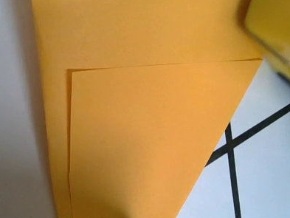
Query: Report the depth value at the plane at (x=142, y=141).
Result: 9.0 centimetres.
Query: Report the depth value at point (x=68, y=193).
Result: 7.7 centimetres.
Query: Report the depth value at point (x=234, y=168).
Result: 12.4 centimetres.
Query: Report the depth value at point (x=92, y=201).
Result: 8.2 centimetres.
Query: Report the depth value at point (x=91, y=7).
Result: 7.5 centimetres.
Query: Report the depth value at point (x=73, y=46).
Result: 7.3 centimetres.
